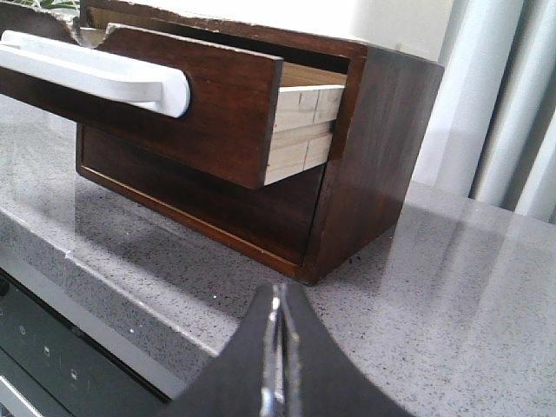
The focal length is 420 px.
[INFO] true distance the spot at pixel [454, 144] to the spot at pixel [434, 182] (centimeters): 7.7
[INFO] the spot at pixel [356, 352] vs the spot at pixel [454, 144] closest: spot at pixel [356, 352]
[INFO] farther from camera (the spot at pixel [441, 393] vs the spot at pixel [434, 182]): spot at pixel [434, 182]
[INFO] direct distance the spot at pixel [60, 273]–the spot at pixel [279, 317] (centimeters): 33.5
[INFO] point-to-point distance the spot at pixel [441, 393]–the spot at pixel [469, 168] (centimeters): 56.0
